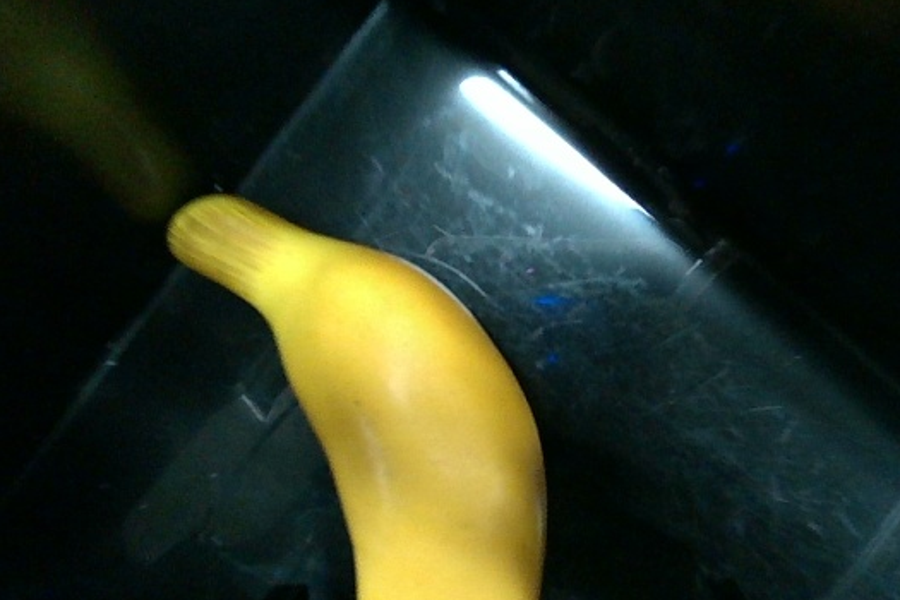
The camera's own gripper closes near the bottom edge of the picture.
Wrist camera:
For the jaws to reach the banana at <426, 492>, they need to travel 1.1 cm to the left, 4.2 cm up and 4.8 cm back.
